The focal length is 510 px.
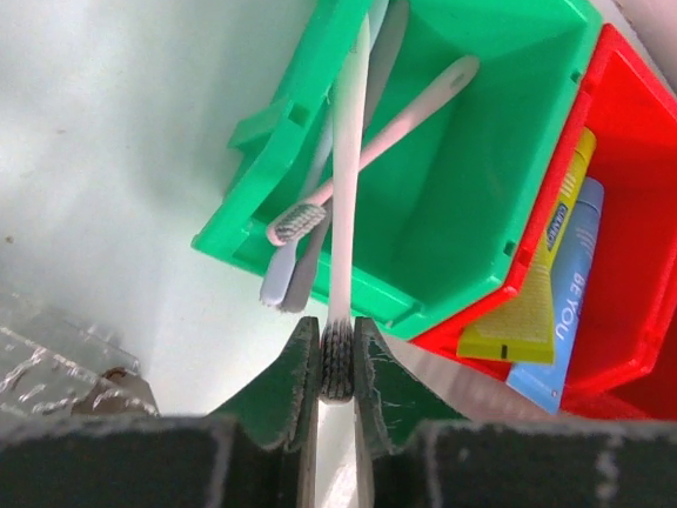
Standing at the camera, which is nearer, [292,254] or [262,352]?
[292,254]

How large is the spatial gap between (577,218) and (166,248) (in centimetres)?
24.2

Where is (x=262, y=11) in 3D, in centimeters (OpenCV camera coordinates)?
(-3.7, -11.9, 25.1)

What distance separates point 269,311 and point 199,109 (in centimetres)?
10.5

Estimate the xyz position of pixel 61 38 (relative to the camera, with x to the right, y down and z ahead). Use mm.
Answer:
(-115, -90, 213)

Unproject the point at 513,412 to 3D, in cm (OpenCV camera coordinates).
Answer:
(12.3, 11.1, 35.0)

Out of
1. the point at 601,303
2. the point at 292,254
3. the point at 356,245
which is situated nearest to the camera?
the point at 292,254

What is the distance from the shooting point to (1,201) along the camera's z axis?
0.679 feet

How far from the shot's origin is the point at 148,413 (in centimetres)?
17.2

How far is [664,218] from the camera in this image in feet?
0.969

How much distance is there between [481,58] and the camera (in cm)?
29.3

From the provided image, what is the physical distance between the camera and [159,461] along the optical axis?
0.106ft

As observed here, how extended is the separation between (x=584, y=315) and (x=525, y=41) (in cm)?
16.4

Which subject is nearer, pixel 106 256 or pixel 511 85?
pixel 106 256

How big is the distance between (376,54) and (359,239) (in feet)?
0.313

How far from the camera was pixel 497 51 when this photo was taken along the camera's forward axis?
282 millimetres

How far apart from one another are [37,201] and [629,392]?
1.359 feet

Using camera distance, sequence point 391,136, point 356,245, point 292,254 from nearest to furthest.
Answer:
point 292,254
point 391,136
point 356,245

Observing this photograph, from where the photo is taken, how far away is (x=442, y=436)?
33 millimetres

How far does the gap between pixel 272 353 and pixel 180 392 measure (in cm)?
4.9

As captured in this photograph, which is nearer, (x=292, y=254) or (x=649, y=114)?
(x=292, y=254)

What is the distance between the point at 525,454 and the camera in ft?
0.106

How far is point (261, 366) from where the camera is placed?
0.865ft
